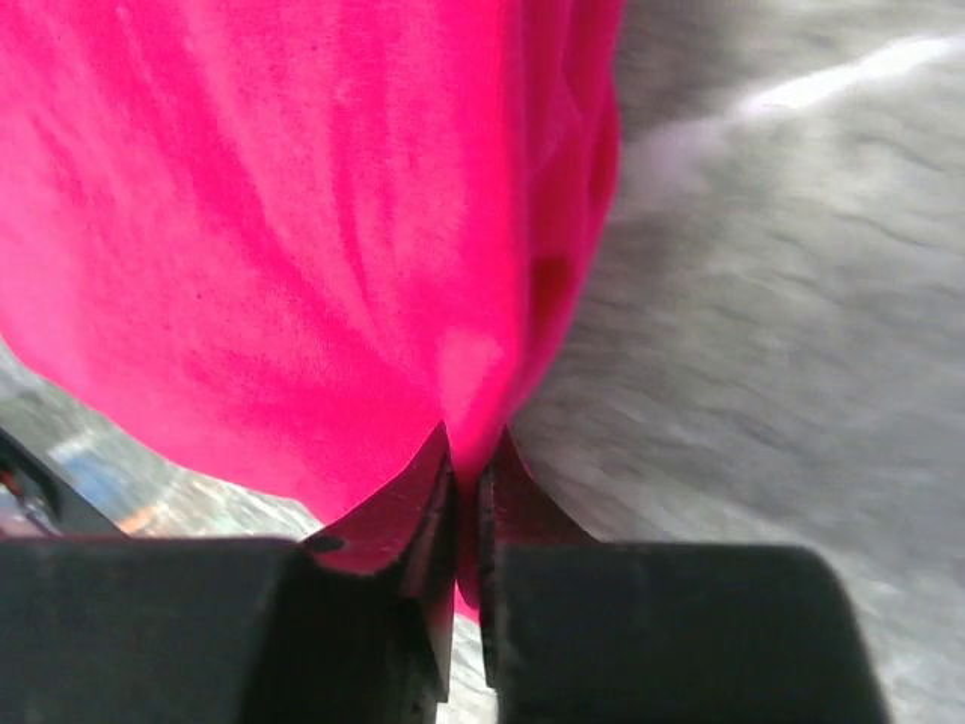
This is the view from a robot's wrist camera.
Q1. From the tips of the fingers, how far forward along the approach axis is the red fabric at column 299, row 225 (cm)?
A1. 4.0

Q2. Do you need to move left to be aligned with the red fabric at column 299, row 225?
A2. Yes

